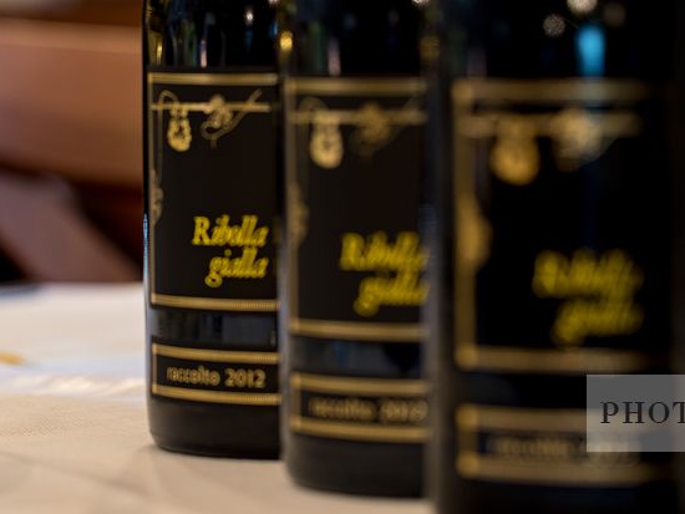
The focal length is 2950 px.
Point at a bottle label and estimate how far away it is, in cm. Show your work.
Position in the image: (557, 263)
Edge pixels: (543, 478), (568, 81)
Apparent span = √((568 − 543)² + (478 − 81)²) = 398 px
True span ≈ 8.8 cm
Distance = focal length × true span ÷ apparent span = 2950 × 8.8 ÷ 398 = 65.2 cm
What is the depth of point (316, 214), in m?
0.718
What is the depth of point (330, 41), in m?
0.717
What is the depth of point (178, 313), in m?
0.786
